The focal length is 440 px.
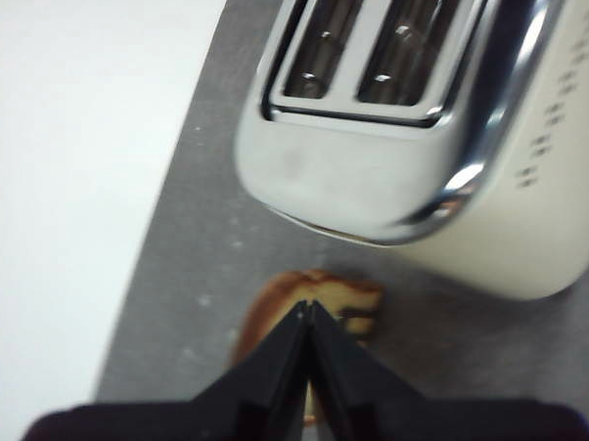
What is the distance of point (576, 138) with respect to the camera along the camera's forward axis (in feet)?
0.60

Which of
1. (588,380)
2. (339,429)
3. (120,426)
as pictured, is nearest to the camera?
(120,426)

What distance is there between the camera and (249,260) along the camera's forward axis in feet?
1.65

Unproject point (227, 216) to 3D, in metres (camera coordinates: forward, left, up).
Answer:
(0.557, 0.084, 0.005)

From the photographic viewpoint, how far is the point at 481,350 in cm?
30.3

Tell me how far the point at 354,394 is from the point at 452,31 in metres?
0.14

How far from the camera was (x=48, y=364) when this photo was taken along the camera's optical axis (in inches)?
25.04

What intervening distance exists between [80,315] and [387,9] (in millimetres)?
619

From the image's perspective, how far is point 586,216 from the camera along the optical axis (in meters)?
0.22

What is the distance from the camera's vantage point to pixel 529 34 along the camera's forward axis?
148 mm

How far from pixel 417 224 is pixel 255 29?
1.807 ft

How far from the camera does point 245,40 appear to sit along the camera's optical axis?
64.2 centimetres

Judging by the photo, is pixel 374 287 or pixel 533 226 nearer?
pixel 533 226

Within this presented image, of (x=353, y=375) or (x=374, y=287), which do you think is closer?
(x=353, y=375)

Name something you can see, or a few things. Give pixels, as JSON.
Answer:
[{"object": "bread", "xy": [321, 294]}]

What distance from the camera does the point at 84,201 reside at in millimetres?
631

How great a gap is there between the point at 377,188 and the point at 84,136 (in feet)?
1.82

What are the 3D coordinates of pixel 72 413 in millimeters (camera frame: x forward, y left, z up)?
(58, 28, -25)
